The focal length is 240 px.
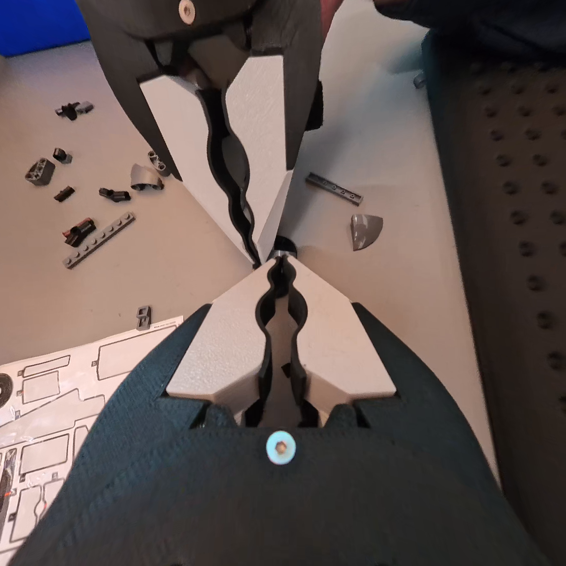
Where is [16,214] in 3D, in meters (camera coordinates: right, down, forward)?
(-0.233, -0.060, 0.208)

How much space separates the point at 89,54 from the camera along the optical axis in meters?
0.259

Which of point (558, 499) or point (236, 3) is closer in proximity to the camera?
point (236, 3)

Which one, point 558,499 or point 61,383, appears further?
point 61,383

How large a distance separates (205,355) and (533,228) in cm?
20.2

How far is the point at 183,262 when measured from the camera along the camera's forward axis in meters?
0.183

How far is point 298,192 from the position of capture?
0.192m

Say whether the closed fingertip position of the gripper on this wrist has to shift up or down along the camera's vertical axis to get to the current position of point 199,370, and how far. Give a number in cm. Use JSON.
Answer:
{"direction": "down", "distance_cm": 4.1}

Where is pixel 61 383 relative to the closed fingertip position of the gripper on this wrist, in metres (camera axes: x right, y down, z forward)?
(-0.152, 0.085, 0.011)

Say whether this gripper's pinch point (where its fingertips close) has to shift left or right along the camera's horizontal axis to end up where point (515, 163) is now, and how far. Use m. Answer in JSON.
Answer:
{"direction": "right", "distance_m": 0.157}

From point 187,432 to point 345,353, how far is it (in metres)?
0.048

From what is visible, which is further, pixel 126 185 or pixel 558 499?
pixel 126 185

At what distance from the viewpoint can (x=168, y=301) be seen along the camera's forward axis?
17.6 cm

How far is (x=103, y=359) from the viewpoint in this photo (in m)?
0.166

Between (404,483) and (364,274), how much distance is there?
0.137 m

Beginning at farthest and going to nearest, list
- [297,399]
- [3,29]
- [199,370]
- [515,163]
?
[3,29]
[515,163]
[297,399]
[199,370]

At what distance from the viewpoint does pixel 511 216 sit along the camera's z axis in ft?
0.495

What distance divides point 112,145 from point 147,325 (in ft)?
0.583

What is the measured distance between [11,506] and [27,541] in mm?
179

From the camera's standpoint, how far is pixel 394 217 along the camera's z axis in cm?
18.0

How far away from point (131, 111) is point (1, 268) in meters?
0.195

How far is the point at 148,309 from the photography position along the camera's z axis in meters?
0.171

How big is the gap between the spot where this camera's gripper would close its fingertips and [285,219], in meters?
0.049

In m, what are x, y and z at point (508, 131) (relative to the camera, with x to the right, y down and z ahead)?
(0.159, -0.107, 0.168)

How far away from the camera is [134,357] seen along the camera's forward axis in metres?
0.165

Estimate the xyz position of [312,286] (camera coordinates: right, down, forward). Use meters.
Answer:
(0.013, 0.001, 0.105)

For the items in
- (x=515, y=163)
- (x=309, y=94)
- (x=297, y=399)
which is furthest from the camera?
(x=515, y=163)
